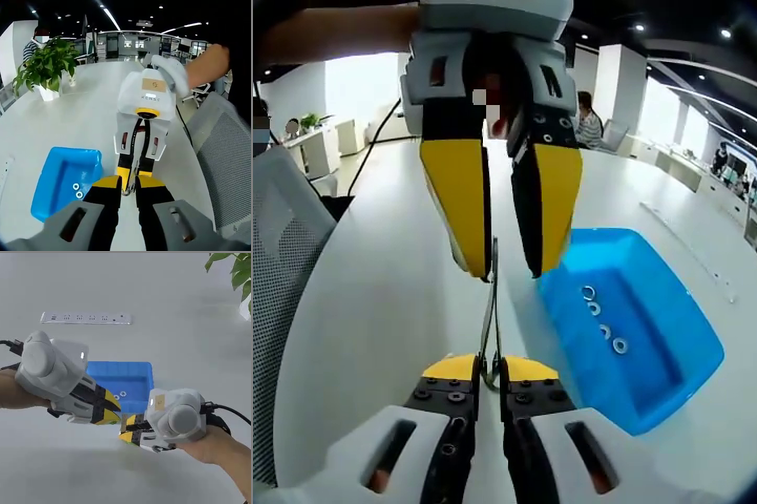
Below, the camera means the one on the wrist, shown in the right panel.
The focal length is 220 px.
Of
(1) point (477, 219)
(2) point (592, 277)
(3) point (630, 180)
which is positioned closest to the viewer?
(1) point (477, 219)

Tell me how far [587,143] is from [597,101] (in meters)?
2.462

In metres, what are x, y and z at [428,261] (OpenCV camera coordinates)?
(-0.078, 0.010, 0.219)

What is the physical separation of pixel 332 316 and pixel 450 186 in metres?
0.179

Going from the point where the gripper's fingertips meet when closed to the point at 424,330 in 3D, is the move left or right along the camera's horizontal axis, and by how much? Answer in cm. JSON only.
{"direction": "left", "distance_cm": 6.0}

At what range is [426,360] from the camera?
0.458 ft

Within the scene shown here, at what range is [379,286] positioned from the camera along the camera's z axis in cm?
18.5

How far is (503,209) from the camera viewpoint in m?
0.316

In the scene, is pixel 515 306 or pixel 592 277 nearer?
pixel 515 306

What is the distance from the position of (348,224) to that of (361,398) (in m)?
0.241

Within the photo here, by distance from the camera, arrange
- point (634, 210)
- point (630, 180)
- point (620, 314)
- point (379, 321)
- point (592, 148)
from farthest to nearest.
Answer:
point (592, 148)
point (630, 180)
point (634, 210)
point (620, 314)
point (379, 321)

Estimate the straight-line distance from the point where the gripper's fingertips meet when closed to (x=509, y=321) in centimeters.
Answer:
5.2

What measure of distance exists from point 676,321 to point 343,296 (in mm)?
314

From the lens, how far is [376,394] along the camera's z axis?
0.363ft

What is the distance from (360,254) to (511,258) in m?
0.172

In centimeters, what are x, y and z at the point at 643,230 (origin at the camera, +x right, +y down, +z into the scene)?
(23.7, -3.8, 32.6)

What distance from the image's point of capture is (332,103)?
248.1 centimetres

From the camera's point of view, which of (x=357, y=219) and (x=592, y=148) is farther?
(x=592, y=148)

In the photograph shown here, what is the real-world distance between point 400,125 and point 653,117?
5.013 m

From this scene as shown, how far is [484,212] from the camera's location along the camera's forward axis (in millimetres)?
69

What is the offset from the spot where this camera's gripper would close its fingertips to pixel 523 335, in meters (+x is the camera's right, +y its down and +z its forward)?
(0.018, 0.001, 0.042)

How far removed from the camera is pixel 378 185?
357mm

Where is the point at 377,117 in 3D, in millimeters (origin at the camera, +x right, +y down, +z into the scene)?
(-2359, -2560, 3117)

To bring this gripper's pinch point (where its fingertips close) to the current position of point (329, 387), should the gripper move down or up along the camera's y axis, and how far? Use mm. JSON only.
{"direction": "down", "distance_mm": 37}

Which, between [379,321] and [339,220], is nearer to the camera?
[379,321]

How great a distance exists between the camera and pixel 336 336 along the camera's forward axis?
136 millimetres

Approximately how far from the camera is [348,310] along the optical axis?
158 millimetres
